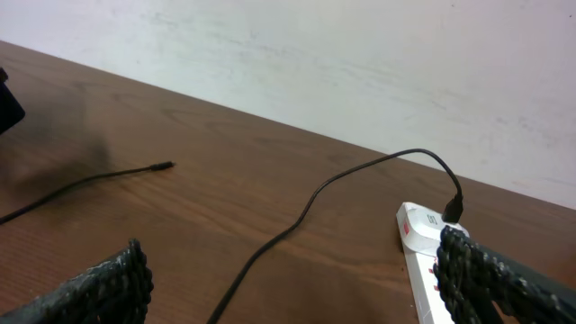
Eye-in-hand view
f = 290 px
What's the camera's distance to the point at column 319, row 254? (in cm) Answer in JSON.
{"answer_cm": 33.0}

Determine the distance from the point at column 275, row 131 to the point at column 203, row 48. (in cm) Answer in JSON.
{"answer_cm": 22.6}

Estimate how far from the lens the point at column 203, row 48 is. (in cm) Answer in JSON.
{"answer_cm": 59.1}

Is it more than 100 cm from the camera to the point at column 31, row 38? Answer in JSON.
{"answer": false}

What is the depth value of the point at column 552, row 252? (in cm) Answer in JSON.
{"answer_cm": 43.6}

How much farther into the scene does the point at column 275, row 131 lie than the point at column 306, row 243? (in cm) Answer in JSON.
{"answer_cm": 24.3}

Range to the point at column 569, row 101? (in cm) Answer in JSON.
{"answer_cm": 50.4}

